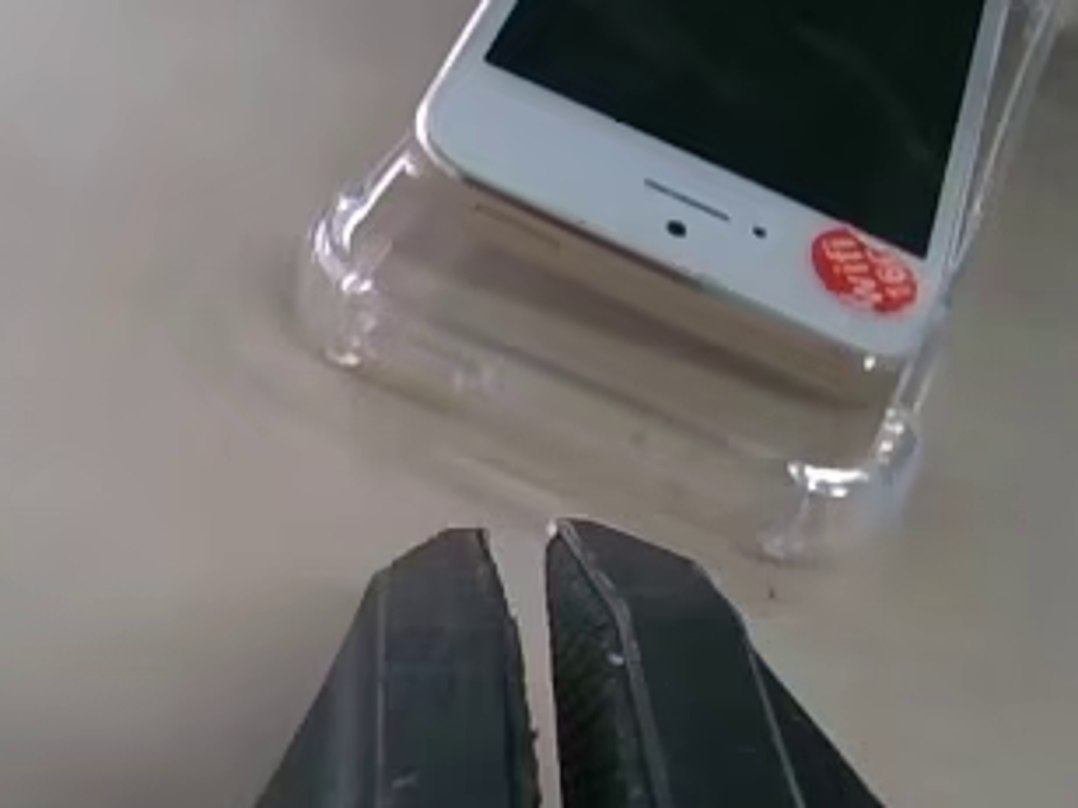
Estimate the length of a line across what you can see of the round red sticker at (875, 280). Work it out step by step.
True size ≈ 1.1 cm
Edge pixels: (812, 244), (912, 302)
Size in pixels = sqrt((912 - 812)^2 + (302 - 244)^2) = 116 px
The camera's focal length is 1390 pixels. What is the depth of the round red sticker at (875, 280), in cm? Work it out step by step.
Depth = focal length * true size / size in pixels = 1390 * 1.1 / 116 = 13.2 cm
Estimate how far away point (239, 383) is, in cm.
12.8
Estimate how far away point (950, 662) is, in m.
0.117
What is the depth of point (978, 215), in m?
0.154
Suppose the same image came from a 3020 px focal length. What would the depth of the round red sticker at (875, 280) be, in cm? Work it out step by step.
Depth = focal length * true size / size in pixels = 3020 * 1.1 / 116 = 28.6 cm
